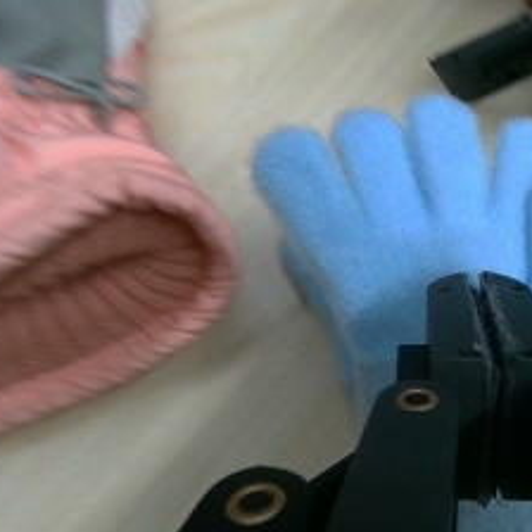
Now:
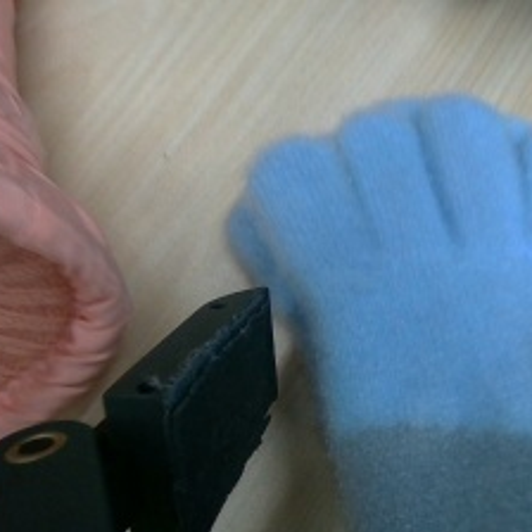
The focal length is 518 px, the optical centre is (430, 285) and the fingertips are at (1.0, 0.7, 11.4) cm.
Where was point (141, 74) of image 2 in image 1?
[220, 126]
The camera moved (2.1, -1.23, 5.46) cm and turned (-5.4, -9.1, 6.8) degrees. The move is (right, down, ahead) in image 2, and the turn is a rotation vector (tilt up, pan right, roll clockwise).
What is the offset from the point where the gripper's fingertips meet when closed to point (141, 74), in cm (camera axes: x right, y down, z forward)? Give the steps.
Match in image 1: (220, 126)
Lens distortion: small
With the camera's turn undone = (220, 126) rotated by (5.4, 9.1, -6.8) degrees = (286, 102)
Parallax in x = 286 - 141 = 145 px
Pixels from centre = 286 - 430 = -144 px
Depth = (focal length * move right - pixels from centre * move ahead) / parallax = (518 * 2.1 - (-144) * 5.46) / 145 = (1087.8 - (-786.24)) / 145 = 1874.04 / 145 = 12.9 cm
Right of the camera = (x - centre x) * depth / focal length = (141 - 430) * 12.9 / 518 = -7.2 cm
Down from the camera = (y - centre y) * depth / focal length = (74 - 285) * 12.9 / 518 = -5.3 cm
From the fingertips = (right, down, depth) - fingertips = (-7.2, -5.3, 12.9) - (1.0, 0.7, 11.4) = (-8.2, -6.0, 1.5) cm
Between the fingers? no
